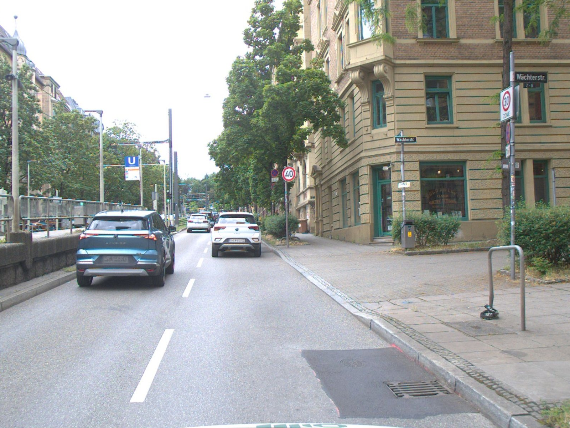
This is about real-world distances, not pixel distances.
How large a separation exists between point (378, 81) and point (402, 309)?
1677cm

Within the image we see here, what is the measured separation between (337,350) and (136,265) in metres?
5.40

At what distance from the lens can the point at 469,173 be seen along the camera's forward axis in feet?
76.2

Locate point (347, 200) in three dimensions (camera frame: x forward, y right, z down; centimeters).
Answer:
(2913, 317, -63)

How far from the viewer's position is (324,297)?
10758 millimetres

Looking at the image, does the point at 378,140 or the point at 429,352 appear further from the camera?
the point at 378,140

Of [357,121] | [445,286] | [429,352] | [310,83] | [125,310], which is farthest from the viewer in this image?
[357,121]

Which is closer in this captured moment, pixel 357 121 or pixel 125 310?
pixel 125 310

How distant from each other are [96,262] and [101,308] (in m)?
1.33

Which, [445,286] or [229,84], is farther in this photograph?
[229,84]

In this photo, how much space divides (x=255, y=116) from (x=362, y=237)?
767 cm

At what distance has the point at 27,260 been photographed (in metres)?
11.3

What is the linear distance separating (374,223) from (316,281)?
11278 mm

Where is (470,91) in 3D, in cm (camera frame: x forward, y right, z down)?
(2344, 751, -473)

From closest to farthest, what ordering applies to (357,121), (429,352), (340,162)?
(429,352) → (357,121) → (340,162)

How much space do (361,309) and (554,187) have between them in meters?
17.5

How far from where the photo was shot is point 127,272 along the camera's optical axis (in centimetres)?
1077

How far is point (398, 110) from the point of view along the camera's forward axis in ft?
75.8

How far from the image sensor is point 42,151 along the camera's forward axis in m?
49.4

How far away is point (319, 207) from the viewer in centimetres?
3525

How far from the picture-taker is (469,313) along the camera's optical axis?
786cm

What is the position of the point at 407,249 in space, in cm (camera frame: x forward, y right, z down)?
(1868, 395, 108)

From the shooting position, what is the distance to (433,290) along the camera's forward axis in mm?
10504
